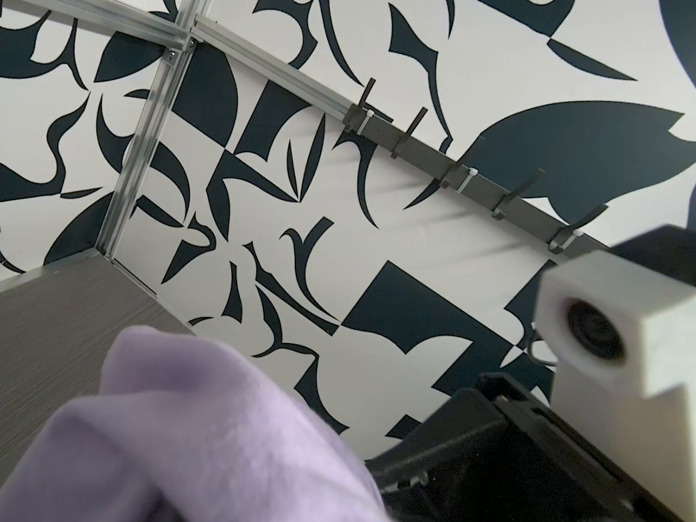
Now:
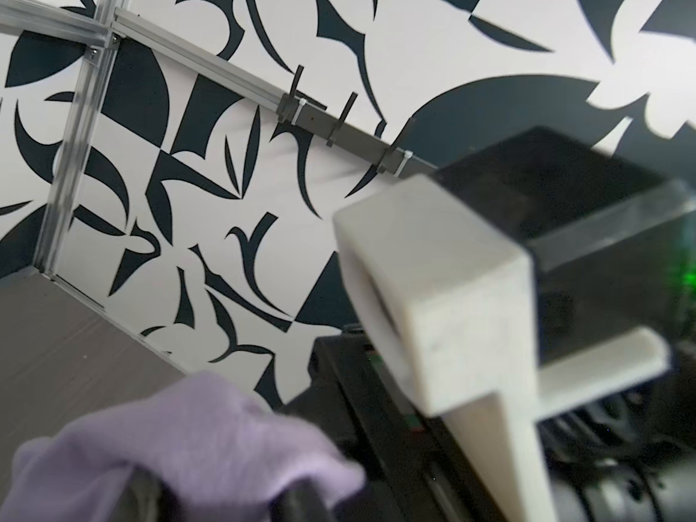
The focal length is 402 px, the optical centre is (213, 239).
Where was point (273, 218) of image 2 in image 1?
[329, 223]
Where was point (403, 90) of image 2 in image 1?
[473, 108]
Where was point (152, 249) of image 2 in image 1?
[208, 243]
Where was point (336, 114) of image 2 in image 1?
[403, 127]
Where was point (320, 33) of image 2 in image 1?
[392, 48]
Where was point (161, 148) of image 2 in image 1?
[226, 148]
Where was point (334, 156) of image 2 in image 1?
[396, 168]
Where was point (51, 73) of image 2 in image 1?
[133, 71]
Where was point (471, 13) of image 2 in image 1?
[551, 37]
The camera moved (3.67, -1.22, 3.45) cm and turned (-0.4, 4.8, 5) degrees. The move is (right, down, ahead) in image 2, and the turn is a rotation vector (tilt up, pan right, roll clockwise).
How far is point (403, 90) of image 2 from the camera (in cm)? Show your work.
In image 1: (473, 108)
Lens distortion: small, but non-square pixels can throw off triangulation
Estimated depth ≈ 54.4 cm
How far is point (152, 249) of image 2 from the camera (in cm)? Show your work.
In image 1: (208, 243)
Lens distortion: small
With the camera's turn undone = (208, 243) rotated by (0.4, -4.8, -5) degrees = (174, 242)
Parallax in x = 174 - 152 = 22 px
Pixels from centre = 174 - 213 = -39 px
Depth = (focal length * move right - pixels from centre * move ahead) / parallax = (402 * 3.67 - (-39) * 3.45) / 22 = (1475.34 - (-134.55)) / 22 = 1609.89 / 22 = 73.2 cm
